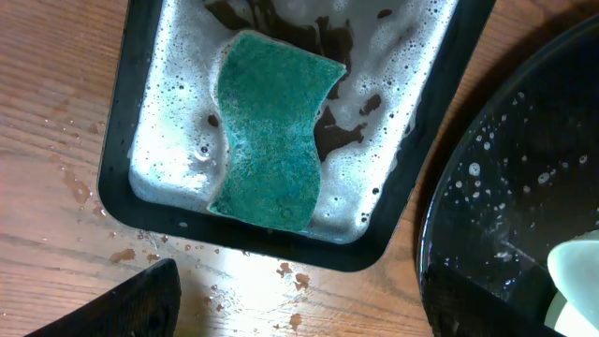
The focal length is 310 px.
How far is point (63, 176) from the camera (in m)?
0.205
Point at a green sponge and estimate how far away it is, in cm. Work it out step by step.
Position in the image: (277, 80)
Endpoints: (249, 222), (288, 45)
Span in pixels = √((288 - 249)² + (222 - 45)²) = 181 px
True span ≈ 11.4 cm
Depth = focal length · true span / span in pixels = 310 · 11.4 / 181 = 19.5 cm
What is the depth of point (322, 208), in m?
0.230
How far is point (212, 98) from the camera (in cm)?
19.6
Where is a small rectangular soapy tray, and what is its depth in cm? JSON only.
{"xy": [346, 256], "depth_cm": 22.4}
